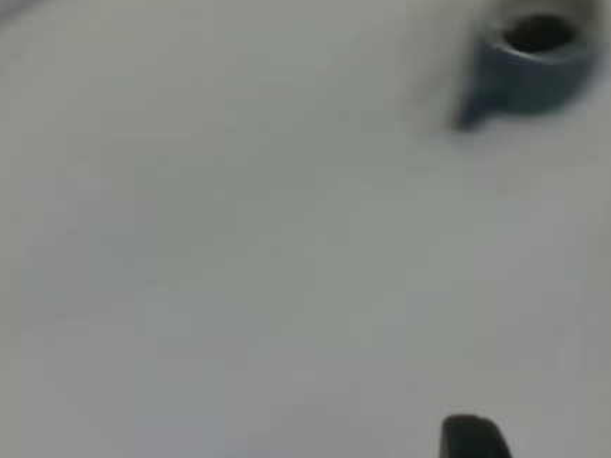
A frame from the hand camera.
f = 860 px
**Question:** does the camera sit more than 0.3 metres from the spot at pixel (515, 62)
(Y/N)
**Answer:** Y

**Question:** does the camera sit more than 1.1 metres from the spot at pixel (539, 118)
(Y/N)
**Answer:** N

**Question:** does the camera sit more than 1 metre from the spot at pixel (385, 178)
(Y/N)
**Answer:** N

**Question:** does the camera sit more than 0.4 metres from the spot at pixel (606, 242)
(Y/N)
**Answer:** Y

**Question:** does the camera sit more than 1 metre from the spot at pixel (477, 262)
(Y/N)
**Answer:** N

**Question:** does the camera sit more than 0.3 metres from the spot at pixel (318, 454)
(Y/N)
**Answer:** Y

